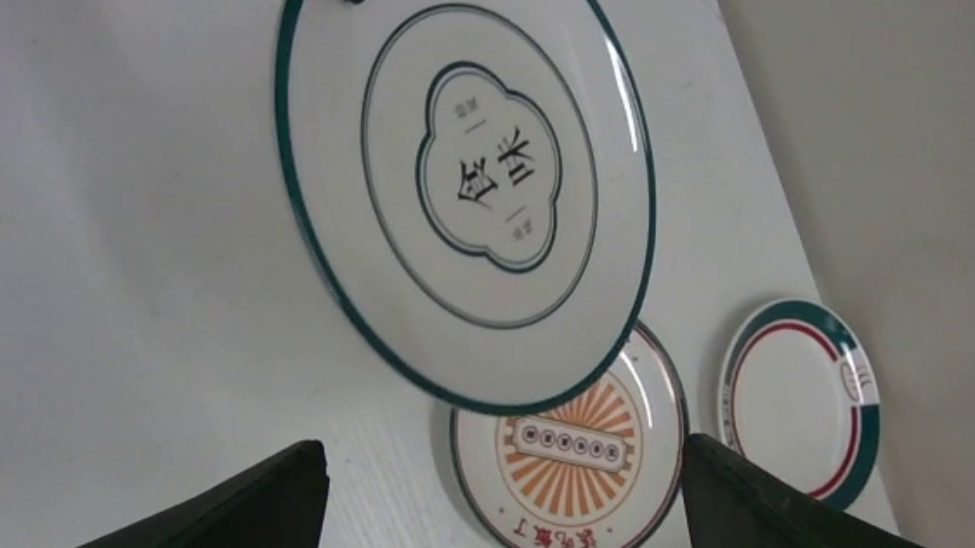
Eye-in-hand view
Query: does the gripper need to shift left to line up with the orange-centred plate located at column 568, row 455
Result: No
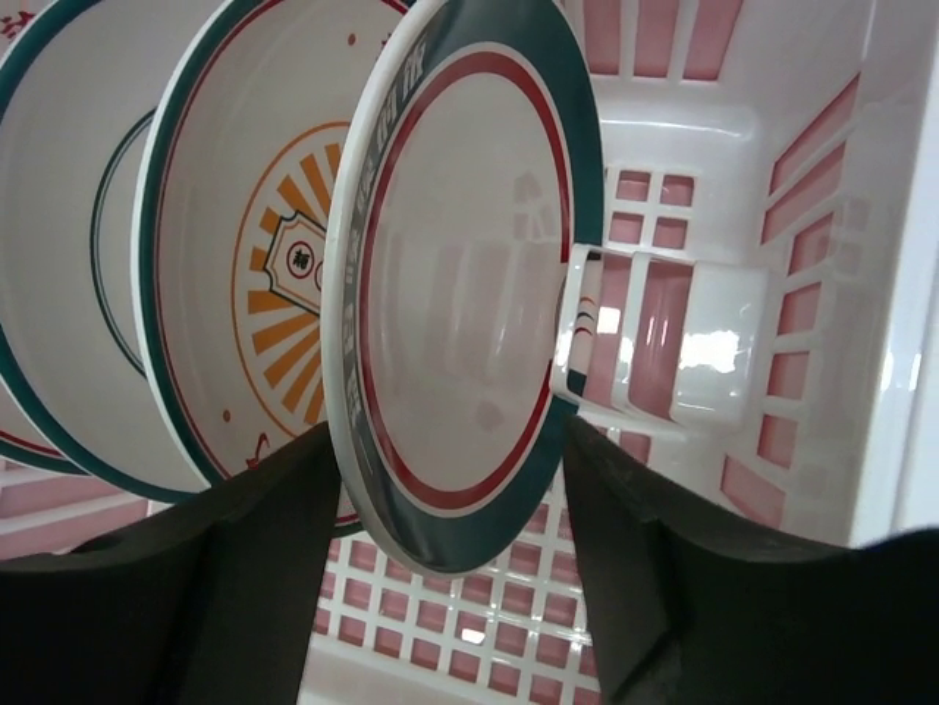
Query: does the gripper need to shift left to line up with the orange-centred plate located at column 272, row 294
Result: Yes
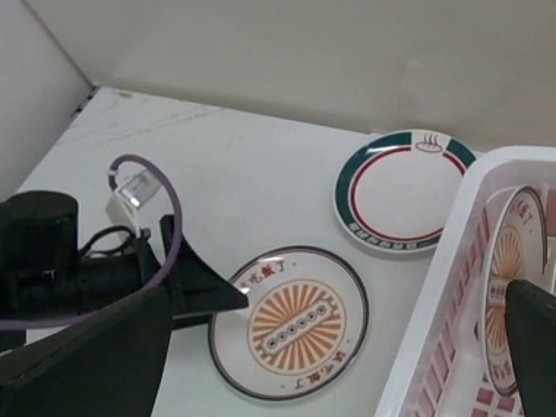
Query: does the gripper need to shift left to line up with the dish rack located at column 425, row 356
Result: No
